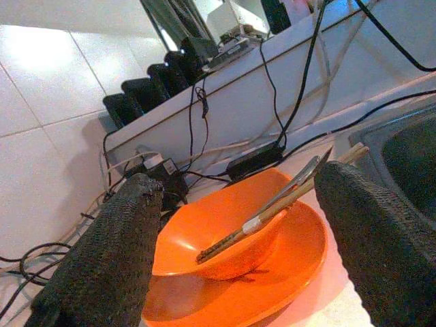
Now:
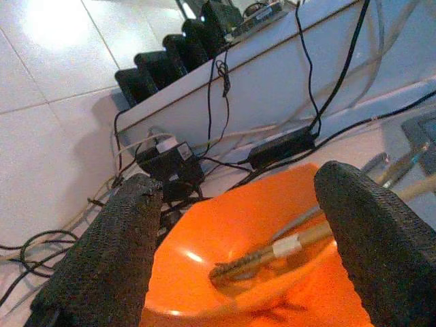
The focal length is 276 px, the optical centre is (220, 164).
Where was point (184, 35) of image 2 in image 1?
[166, 64]
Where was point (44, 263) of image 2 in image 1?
[40, 275]
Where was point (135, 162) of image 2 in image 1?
[125, 178]
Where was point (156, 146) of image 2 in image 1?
[143, 162]
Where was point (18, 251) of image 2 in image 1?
[18, 263]
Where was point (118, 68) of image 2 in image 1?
[106, 94]
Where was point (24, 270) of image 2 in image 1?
[23, 280]
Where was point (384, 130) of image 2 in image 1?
[337, 142]
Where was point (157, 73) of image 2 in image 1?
[142, 98]
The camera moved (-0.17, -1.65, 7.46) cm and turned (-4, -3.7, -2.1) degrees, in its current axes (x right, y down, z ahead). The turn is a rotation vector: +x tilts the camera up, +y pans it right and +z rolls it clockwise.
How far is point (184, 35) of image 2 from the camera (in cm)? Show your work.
Same point in image 1: (166, 64)
Lens distortion: small
Without the rotation = (166, 64) rotated by (4, 3.7, 2.1) degrees = (187, 41)
Disparity in y = 41 - 35 = 6 px, too small to triangulate
Depth by eye: about 62.0 cm
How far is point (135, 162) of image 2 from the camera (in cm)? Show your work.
Same point in image 1: (125, 178)
Lens distortion: small
Without the rotation = (125, 178) rotated by (4, 3.7, 2.1) degrees = (144, 156)
Disparity in x = 144 - 135 = 9 px, too small to triangulate
Depth by eye: about 59.7 cm
